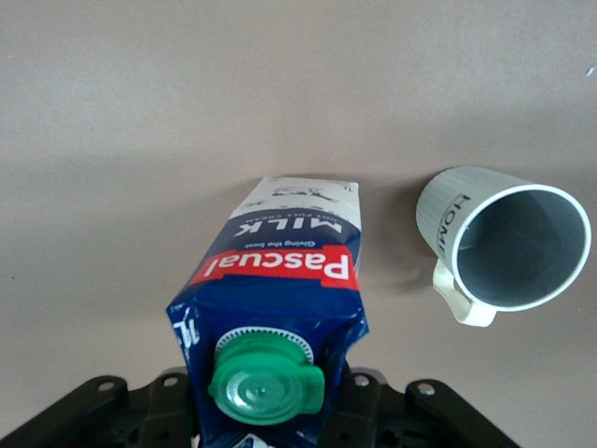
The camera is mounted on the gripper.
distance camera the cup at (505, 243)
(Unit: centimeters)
28.5 centimeters
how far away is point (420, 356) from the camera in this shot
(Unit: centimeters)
35.5 centimeters
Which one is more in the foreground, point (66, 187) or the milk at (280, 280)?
The milk at (280, 280)
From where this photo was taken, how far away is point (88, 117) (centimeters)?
29.4 centimeters
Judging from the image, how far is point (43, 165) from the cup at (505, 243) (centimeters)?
39.0 centimeters
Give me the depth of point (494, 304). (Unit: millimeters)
233 millimeters
